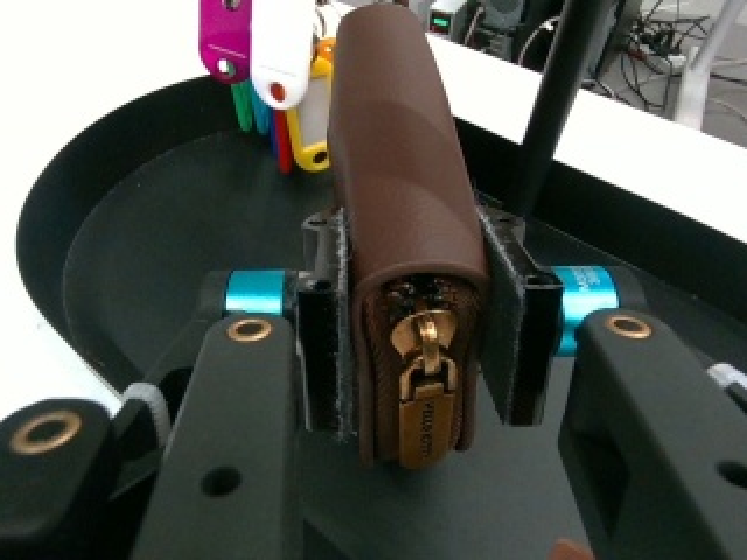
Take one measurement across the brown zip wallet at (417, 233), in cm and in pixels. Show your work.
Real size ≈ 2.7 cm
Edges: (348, 241), (480, 227)
Size in the image = √((480 - 348)² + (241 - 227)²) = 133 px
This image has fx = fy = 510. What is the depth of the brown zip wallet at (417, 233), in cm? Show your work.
Distance from the camera = focal length · real size / size in the image = 510 · 2.7 / 133 = 10.4 cm
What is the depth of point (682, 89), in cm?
133.7
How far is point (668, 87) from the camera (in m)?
1.444
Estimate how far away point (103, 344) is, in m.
0.168
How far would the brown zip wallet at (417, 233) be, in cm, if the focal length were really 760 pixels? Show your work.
Distance from the camera = focal length · real size / size in the image = 760 · 2.7 / 133 = 15.4 cm
